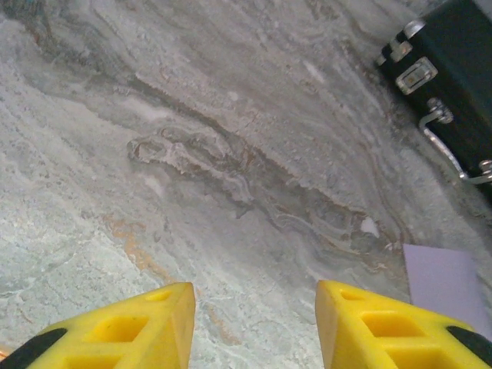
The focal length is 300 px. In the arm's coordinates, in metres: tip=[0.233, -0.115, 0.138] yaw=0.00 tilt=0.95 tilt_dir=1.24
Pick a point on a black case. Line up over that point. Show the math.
Black case: pixel (453, 84)
Going straight down, the gripper lands at: (173, 311)
Gap right in the image ≈ 0.270 m
Gap up in the image ≈ 0.235 m
Image right, in the arm's axes = (cos(yaw), sin(yaw)) = (cos(0.00), sin(0.00)) = (1.000, 0.000)
Image up, in the arm's axes = (-sin(yaw), cos(yaw)) = (0.000, 1.000)
Move = gap right × image right + gap up × image up = 0.270 × (1.000, 0.000) + 0.235 × (0.000, 1.000) = (0.270, 0.235) m
Target = tip + move = (0.233, -0.115) + (0.270, 0.235) = (0.503, 0.120) m
Length of the move = √(0.270² + 0.235²) = 0.358 m
Lined up before the move (within 0.02 m)? 0.358 ≥ 0.02, so no
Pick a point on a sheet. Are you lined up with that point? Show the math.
Sheet: pixel (446, 284)
Going straight down, the gripper lands at: (173, 311)
Gap right in the image ≈ 0.268 m
Gap up in the image ≈ 0.029 m
Image right, in the arm's axes = (cos(yaw), sin(yaw)) = (cos(0.00), sin(0.00)) = (1.000, 0.000)
Image up, in the arm's axes = (-sin(yaw), cos(yaw)) = (0.000, 1.000)
Move = gap right × image right + gap up × image up = 0.268 × (1.000, 0.000) + 0.029 × (0.000, 1.000) = (0.268, 0.029) m
Target = tip + move = (0.233, -0.115) + (0.268, 0.029) = (0.501, -0.086) m
Length of the move = √(0.268² + 0.029²) = 0.270 m
Lined up (within 0.02 m)? 0.270 ≥ 0.02, so no
